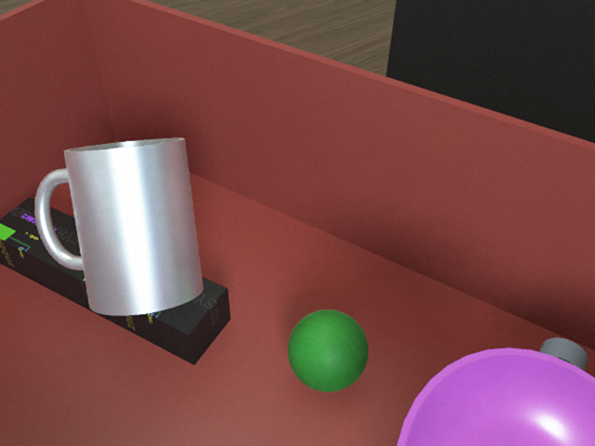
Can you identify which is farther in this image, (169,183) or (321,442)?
(321,442)

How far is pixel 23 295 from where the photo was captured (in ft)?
1.608

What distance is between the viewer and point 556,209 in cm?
40.6

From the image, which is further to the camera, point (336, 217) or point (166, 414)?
point (336, 217)

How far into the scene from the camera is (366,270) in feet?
1.694

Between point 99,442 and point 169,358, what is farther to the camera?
point 169,358

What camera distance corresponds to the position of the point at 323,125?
47.3 centimetres

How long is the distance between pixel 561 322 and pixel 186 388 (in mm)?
287

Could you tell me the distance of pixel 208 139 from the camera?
0.559 m

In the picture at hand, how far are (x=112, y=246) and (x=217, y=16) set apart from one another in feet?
7.918

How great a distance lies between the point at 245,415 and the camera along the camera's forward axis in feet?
1.374

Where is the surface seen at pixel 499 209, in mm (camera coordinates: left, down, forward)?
(-144, -10, 431)

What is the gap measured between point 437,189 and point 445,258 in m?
0.068

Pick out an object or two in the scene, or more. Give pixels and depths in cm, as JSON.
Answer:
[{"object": "ball", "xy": [327, 350], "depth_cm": 39.7}]

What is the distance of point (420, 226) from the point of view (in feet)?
1.580

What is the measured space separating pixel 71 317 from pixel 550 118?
55.4cm

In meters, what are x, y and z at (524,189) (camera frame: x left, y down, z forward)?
(-0.154, -0.023, 0.410)

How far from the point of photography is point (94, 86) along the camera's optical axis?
58.6cm
